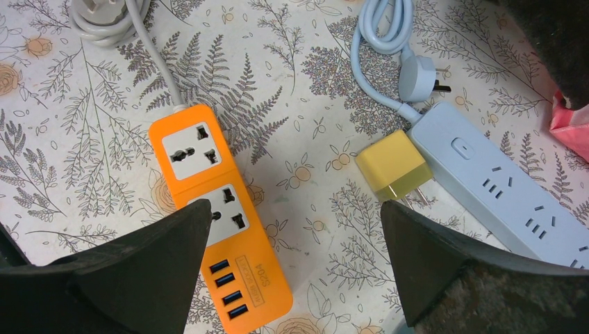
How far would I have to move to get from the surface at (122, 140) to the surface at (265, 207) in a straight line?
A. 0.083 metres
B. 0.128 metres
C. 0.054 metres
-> B. 0.128 metres
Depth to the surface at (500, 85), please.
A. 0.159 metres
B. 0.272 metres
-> B. 0.272 metres
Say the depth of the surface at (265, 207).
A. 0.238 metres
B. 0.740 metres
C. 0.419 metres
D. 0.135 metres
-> A. 0.238 metres
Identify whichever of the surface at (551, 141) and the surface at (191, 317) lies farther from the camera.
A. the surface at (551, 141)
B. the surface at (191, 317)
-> A. the surface at (551, 141)
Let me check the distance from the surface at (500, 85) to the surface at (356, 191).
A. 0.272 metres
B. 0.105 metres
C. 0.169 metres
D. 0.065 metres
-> C. 0.169 metres
